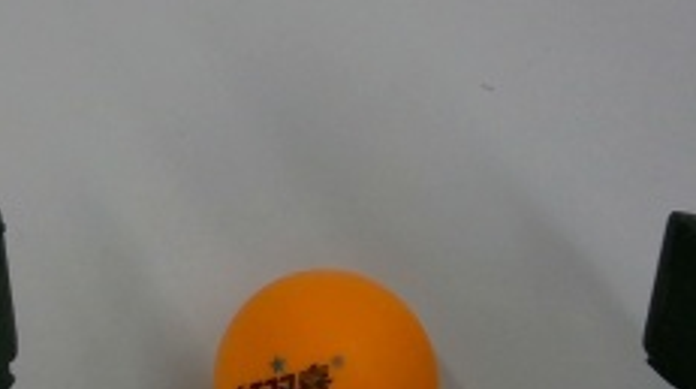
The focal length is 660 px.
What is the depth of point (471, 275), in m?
0.150
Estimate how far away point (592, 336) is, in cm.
14.6
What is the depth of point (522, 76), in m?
0.176
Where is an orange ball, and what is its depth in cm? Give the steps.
Pixel: (323, 375)
Edge pixels: (215, 385), (438, 385)
Size in pixels = 438 − 215 = 223 px
Real size ≈ 3.7 cm
Depth = focal length × real size ÷ size in pixels = 660 × 3.7 ÷ 223 = 11.0 cm
